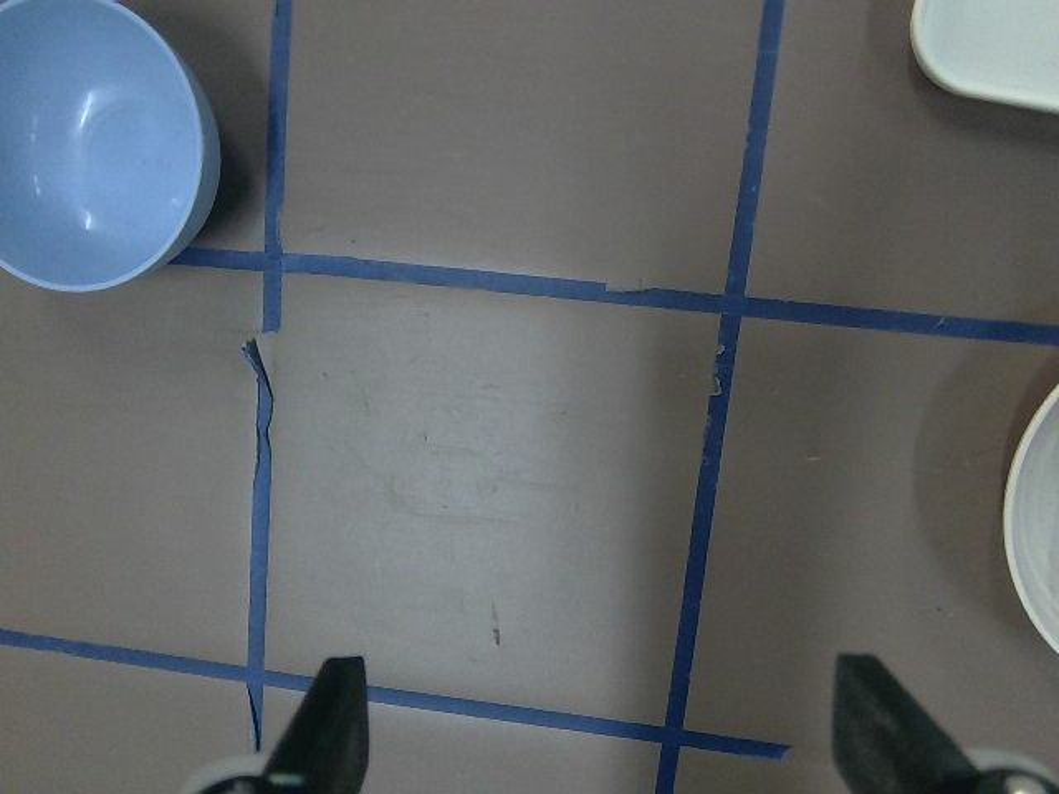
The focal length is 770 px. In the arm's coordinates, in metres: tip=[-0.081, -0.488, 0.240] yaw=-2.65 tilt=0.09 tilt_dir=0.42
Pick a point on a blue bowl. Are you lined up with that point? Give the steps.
Blue bowl: at (85, 148)
Going straight down, the gripper lands at: (604, 458)
Gap right in the image ≈ -0.268 m
Gap up in the image ≈ 0.166 m
Image right, in the arm's axes = (cos(yaw), sin(yaw)) = (cos(-2.65), sin(-2.65)) = (-0.882, -0.472)
Image up, in the arm's axes = (-sin(yaw), cos(yaw)) = (0.472, -0.882)
Move = gap right × image right + gap up × image up = -0.268 × (-0.882, -0.472) + 0.166 × (0.472, -0.882) = (0.315, -0.020) m
Goal = tip + move = (-0.081, -0.488) + (0.315, -0.020) = (0.234, -0.508) m
Distance to move = √(0.315² + (-0.020)²) = 0.316 m
Lined up (within 0.02 m)? 0.316 ≥ 0.02, so no
